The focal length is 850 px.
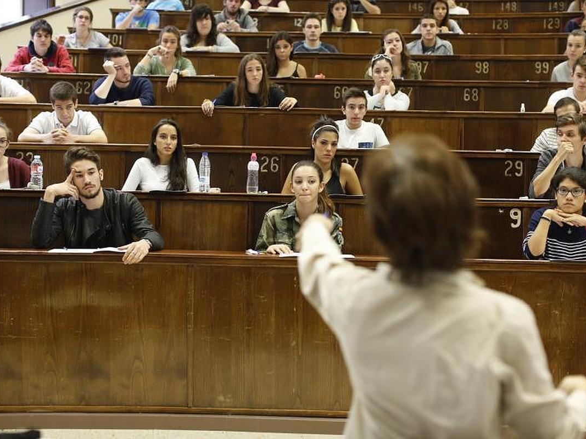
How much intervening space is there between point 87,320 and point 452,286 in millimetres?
2140

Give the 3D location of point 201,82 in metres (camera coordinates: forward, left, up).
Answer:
(5.06, 0.54, 0.81)

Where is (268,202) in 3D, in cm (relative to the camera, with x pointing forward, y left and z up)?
(344, 10, 7)

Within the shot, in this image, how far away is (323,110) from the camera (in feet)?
14.9

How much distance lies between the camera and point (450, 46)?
5866mm

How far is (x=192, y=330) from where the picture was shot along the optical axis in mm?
2956

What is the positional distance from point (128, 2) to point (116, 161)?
157 inches

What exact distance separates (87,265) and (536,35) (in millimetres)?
4290

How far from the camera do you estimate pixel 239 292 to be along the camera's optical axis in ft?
9.69

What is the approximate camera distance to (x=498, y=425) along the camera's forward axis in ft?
3.48

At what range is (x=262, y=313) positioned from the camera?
9.67 ft

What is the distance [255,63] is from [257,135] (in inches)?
17.1

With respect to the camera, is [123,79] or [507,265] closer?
[507,265]

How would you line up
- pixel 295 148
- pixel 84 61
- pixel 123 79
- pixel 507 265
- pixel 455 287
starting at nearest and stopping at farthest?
pixel 455 287 < pixel 507 265 < pixel 295 148 < pixel 123 79 < pixel 84 61

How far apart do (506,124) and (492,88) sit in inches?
27.3

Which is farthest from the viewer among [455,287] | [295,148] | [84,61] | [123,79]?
[84,61]

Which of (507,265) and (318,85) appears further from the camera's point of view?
(318,85)

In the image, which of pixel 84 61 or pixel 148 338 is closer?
pixel 148 338

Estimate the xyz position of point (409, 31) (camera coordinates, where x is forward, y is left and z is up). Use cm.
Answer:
(664, -91, 147)

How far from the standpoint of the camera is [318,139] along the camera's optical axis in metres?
3.77

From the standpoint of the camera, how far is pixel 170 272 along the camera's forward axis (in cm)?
297

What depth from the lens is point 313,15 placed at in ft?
18.9

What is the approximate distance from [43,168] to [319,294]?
3034 millimetres
